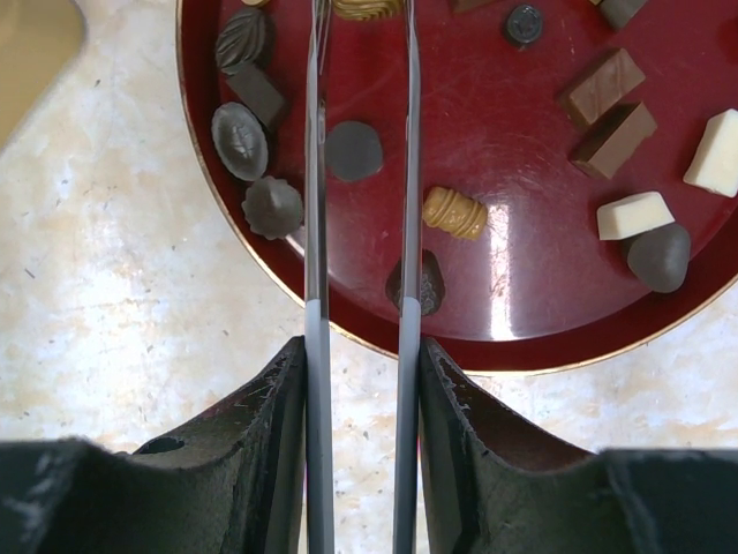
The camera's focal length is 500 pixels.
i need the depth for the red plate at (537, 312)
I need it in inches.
10.4

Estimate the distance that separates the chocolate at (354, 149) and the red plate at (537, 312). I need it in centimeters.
12.9

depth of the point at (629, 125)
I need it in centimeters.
22.5

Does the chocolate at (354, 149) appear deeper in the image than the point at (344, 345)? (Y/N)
N

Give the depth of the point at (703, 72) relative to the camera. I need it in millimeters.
240

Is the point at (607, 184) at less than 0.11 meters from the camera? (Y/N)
N

